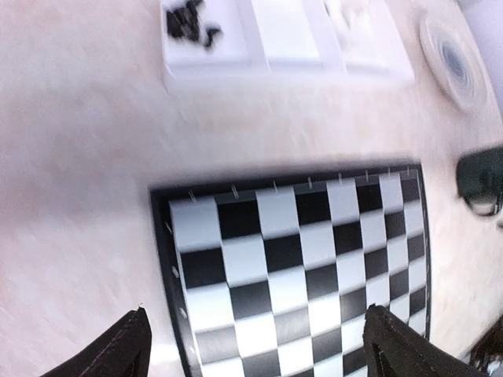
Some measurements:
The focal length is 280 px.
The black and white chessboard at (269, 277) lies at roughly 8.6 inches from the camera.
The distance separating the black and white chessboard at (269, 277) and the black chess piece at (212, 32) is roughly 8.8 inches.
